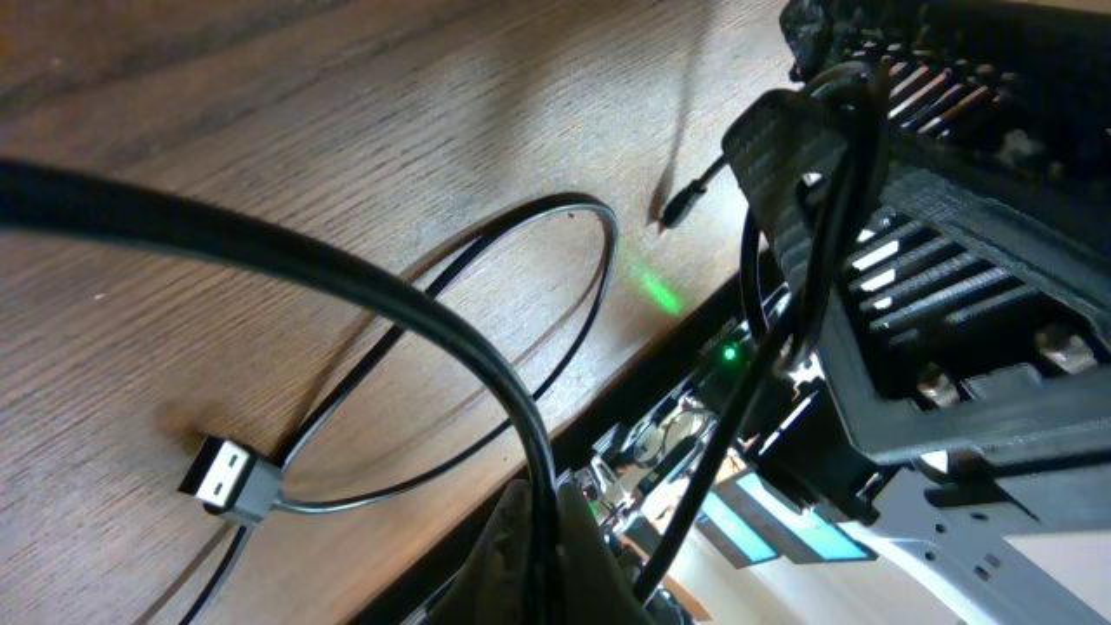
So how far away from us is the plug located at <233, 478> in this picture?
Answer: 0.122 m
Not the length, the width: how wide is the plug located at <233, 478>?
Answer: 0.016 m
